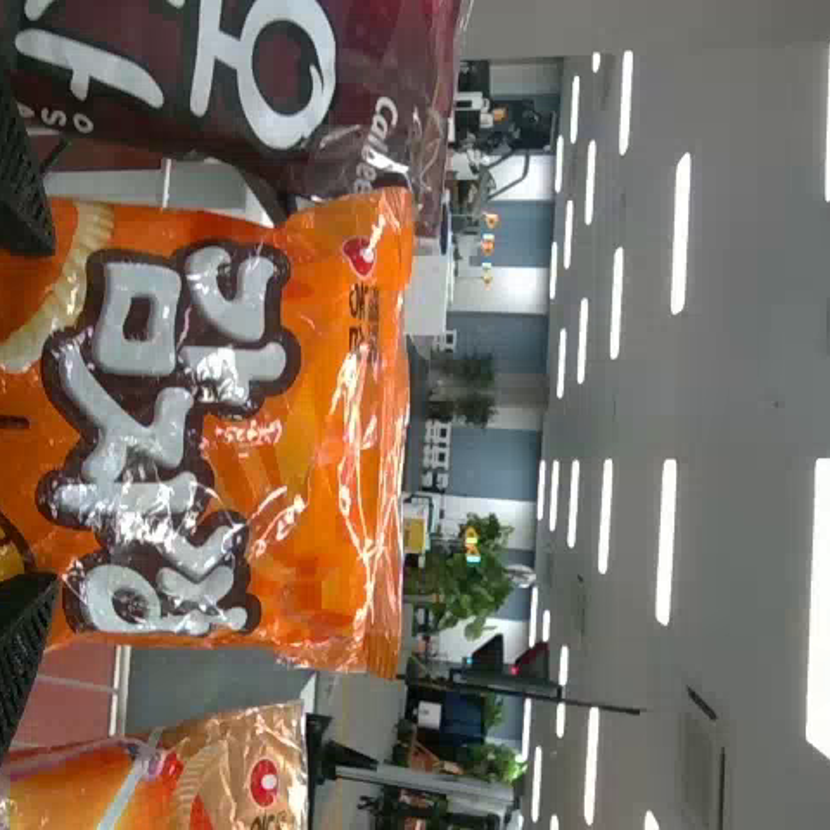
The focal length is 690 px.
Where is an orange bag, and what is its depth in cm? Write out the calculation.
Location: (154, 414)
Edge pixels: (87, 204), (87, 635)
Size in the image = 635 - 204 = 431 px
Actual size ≈ 12.3 cm
Depth = focal length × actual size / size in the image = 690 × 12.3 / 431 = 19.7 cm
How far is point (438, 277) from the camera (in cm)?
471.7
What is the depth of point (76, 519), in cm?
18.8
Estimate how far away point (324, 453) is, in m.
0.209
